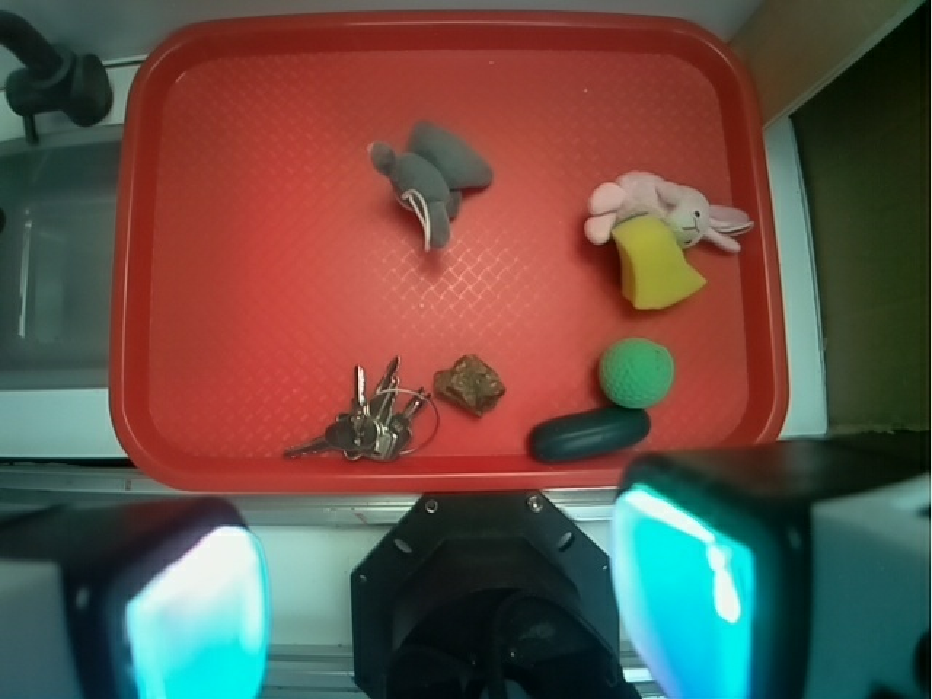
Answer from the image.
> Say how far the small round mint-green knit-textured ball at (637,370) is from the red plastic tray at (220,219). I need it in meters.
0.279 meters
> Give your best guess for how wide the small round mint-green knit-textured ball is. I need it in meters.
0.042 meters
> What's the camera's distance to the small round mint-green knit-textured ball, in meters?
0.272 meters
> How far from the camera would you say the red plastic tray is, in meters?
0.312 meters
